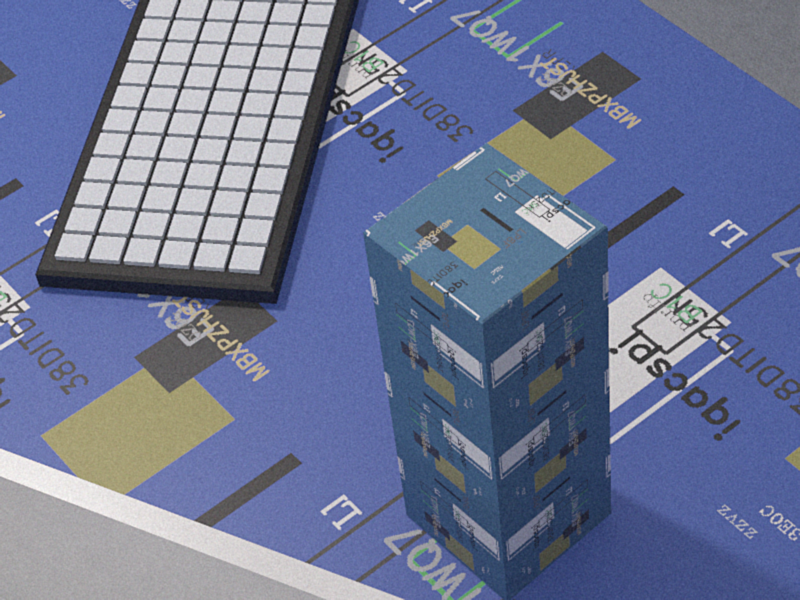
What's the distance from my viewpoint to the point at (194, 133), in mm? Return JSON.
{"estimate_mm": 1082}

Which is nearest the camera out of the box @ (496, 365) and the point at (324, 70)? Return JSON.
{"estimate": "box @ (496, 365)"}

What is the depth value of the keyboard @ (201, 150), in mm? Return JSON.
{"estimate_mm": 1073}

Tell which is farther away: the point at (426, 408) or the point at (405, 174). Return JSON.
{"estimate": "point at (405, 174)"}

